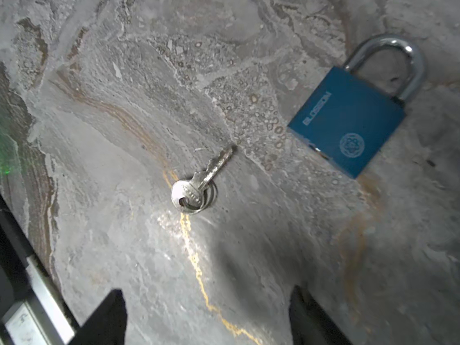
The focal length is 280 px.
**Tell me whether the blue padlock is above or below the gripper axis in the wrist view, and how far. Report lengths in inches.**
1.7 inches up

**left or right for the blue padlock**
Right

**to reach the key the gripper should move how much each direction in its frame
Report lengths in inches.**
0.1 inches left, then 0.1 inches up, then 2.6 inches forward

